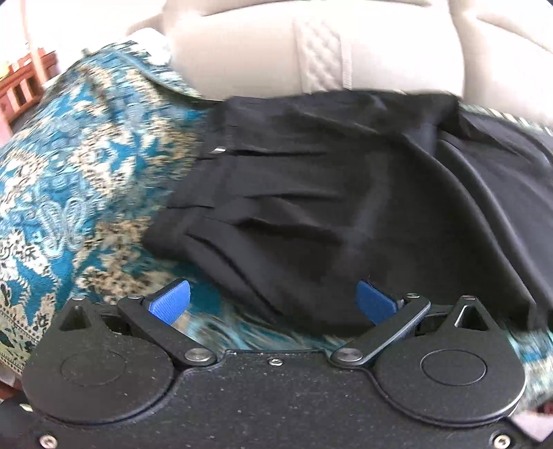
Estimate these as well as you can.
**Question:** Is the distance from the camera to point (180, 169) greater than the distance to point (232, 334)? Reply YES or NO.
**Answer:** YES

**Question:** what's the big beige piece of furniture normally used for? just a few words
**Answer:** sitting and lounging

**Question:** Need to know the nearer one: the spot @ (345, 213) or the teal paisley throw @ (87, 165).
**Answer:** spot @ (345, 213)

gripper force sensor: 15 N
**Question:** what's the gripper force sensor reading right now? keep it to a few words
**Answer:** 15 newtons

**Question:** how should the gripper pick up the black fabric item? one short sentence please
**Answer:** pinch a raised fold gently and lift slowly so it doesn't snag or drag the cover underneath.

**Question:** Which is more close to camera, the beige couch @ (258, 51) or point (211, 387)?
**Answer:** point (211, 387)

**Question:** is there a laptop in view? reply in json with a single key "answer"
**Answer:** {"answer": "no"}

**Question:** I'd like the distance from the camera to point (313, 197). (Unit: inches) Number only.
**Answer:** 8.8

